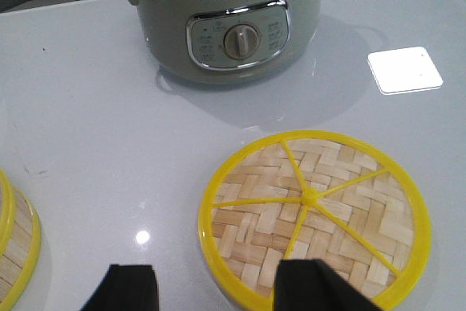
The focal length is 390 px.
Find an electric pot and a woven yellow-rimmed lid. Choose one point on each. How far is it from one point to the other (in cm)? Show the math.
Electric pot: pixel (224, 42), depth ~ 45.6 cm
Woven yellow-rimmed lid: pixel (299, 194), depth ~ 38.3 cm
Offset across the image ~ 18.7 cm
Depth offset = 45.6 - 38.3 = 7.3 cm
Straight-line distance = sqrt(offset across the image**2 + depth offset**2) = sqrt(18.7**2 + 7.3**2) = 20.1 cm
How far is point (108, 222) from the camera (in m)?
0.44
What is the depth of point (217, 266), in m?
0.37
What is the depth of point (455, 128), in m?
0.46
